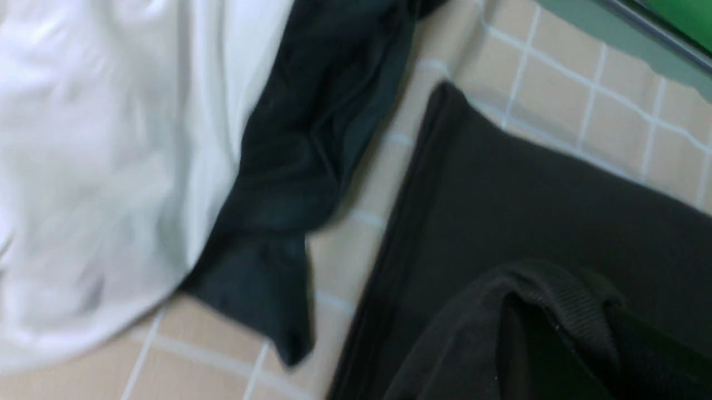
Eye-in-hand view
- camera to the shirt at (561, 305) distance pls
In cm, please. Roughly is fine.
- Somewhere near 10 cm.
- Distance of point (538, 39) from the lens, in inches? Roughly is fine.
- 11 in or so.
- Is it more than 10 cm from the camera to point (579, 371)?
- Nope
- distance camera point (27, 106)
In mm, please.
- It's roughly 147 mm from the lens.
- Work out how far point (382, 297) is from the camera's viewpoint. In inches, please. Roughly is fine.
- 10 in, roughly.
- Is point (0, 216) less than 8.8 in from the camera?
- Yep
